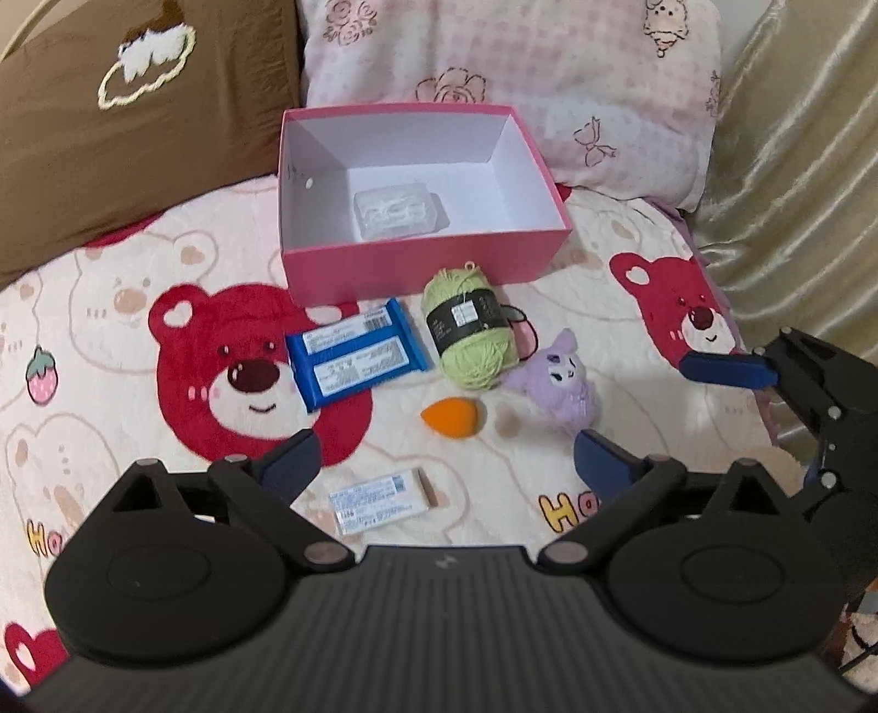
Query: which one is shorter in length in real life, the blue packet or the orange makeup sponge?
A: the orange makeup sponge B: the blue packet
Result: A
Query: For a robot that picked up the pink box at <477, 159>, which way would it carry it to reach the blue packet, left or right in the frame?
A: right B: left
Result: B
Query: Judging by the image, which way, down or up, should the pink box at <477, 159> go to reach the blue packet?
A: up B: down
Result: B
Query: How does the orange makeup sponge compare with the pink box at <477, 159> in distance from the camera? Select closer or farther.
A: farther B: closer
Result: B
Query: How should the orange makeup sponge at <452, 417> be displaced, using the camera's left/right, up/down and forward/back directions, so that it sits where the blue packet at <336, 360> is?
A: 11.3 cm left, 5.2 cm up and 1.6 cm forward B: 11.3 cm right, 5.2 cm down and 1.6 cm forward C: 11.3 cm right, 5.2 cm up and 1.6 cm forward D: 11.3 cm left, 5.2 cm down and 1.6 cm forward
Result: A
